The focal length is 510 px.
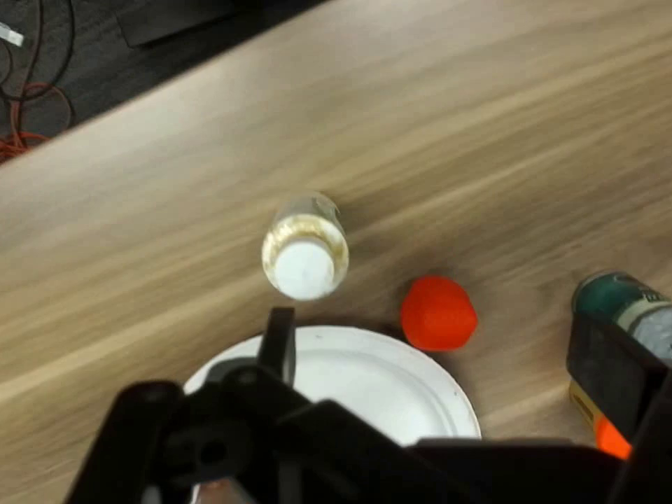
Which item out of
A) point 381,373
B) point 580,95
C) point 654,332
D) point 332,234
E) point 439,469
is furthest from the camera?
point 381,373

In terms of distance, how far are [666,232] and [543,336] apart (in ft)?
0.327

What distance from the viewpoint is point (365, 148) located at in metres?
0.304

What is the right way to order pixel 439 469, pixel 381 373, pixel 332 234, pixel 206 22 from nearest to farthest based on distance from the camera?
pixel 439 469
pixel 332 234
pixel 381 373
pixel 206 22

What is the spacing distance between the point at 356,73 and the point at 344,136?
0.036 metres

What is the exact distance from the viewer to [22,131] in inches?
51.92

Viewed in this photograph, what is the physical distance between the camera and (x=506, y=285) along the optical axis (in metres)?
0.332

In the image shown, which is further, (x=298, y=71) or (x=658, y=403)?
(x=298, y=71)

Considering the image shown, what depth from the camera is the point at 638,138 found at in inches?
12.09

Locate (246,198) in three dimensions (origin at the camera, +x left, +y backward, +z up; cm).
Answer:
(5.4, -31.0, 3.2)

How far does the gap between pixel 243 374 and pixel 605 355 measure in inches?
3.79

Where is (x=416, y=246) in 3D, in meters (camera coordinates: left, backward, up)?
(-0.050, -0.322, 0.003)

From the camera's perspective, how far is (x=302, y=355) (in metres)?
0.336

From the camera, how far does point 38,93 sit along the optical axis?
1294 mm

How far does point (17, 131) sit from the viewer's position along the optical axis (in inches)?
51.91

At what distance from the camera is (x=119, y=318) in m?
0.329

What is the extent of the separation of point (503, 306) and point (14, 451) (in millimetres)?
348

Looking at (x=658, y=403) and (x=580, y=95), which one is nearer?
(x=658, y=403)

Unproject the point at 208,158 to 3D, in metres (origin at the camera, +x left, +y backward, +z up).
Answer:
(0.075, -0.303, 0.055)

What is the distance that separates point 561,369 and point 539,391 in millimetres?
22

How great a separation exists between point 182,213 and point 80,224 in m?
0.062

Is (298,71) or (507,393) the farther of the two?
(507,393)

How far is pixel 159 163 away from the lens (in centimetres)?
30.3
